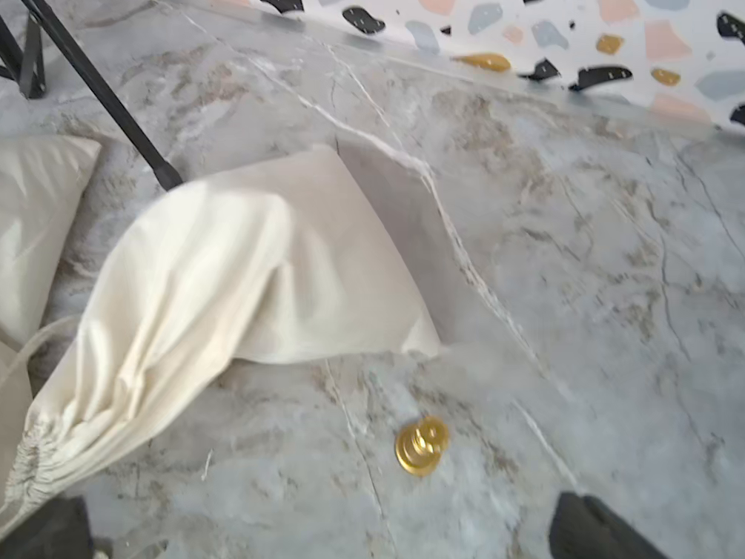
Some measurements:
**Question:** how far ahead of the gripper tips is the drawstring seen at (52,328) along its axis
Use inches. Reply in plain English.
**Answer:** Moving straight along its axis, the tool tip reaches the level of the drawstring seen at (52,328) after 10.0 inches.

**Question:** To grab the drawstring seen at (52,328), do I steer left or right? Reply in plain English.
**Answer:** With the gripper as reference, the drawstring seen at (52,328) sits to the left.

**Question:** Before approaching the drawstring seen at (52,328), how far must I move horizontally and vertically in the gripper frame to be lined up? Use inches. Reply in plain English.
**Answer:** The alignment correction needed for the drawstring seen at (52,328) in the gripper's frame is 8.5 inches left and 5.7 inches down.

